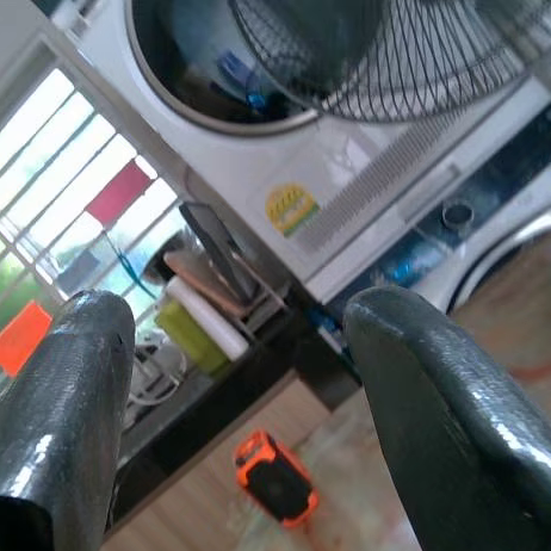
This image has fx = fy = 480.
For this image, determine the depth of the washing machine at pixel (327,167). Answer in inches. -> 33.5 in
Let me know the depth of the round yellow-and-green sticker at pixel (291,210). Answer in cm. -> 87.3 cm
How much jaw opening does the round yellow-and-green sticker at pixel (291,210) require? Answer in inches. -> 3.4 in
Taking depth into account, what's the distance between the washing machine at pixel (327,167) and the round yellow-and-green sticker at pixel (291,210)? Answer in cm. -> 9.7 cm
